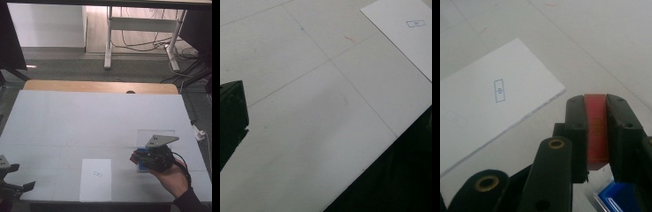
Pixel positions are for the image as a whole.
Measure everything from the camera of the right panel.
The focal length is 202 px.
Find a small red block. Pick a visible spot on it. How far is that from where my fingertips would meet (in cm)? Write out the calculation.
Where the fingertips would meet: pixel (592, 116), depth ≈ 11.2 cm
Small red block: pixel (596, 138), depth ≈ 9.3 cm
Forward = object depth − fingertip depth = 9.3 − 11.2 = -1.9 cm
Right of the fingertips ≈ 0.1 cm
Down from the fingertips ≈ 0.9 cm
Straight-line distance = √(forward² + right² + down²) = √((-1.9)² + 0.1² + 0.9²) = 2.1 cm
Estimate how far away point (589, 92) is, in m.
0.214
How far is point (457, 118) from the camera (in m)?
0.209
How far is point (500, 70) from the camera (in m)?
0.237
